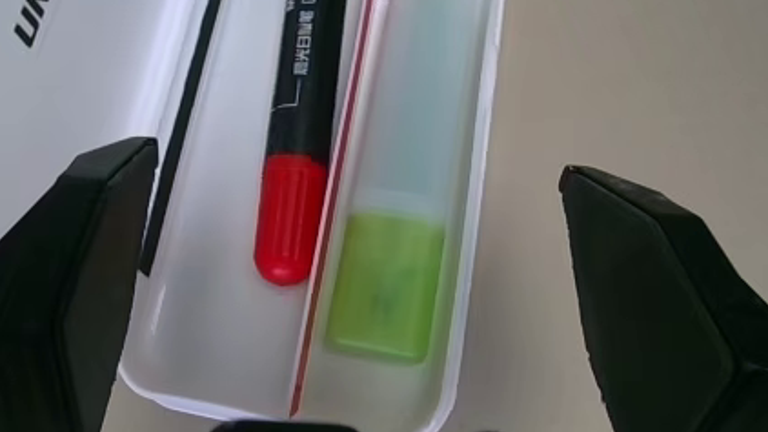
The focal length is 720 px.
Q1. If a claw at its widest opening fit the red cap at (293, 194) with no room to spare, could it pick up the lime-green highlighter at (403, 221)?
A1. No.

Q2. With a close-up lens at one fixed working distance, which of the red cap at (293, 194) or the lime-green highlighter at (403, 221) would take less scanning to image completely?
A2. The red cap.

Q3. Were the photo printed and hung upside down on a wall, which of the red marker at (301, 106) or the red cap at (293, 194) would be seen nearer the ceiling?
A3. The red cap.

